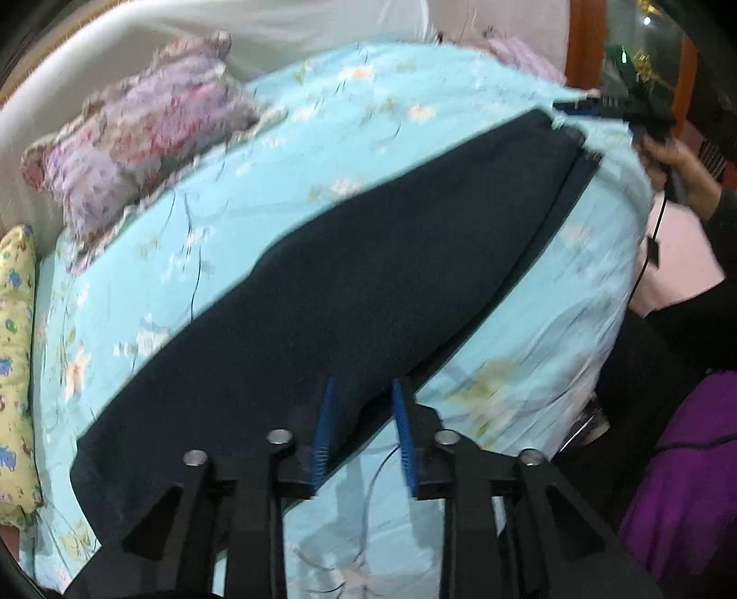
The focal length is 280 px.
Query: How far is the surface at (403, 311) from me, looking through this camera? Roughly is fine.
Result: 18 cm
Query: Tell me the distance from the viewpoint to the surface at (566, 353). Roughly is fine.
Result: 17 cm
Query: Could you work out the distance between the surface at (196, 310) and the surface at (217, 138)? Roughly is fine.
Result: 33 cm
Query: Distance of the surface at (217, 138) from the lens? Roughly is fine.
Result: 36 cm
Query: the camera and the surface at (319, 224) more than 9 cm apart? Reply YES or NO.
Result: YES
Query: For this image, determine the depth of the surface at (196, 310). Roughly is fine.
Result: 23 cm
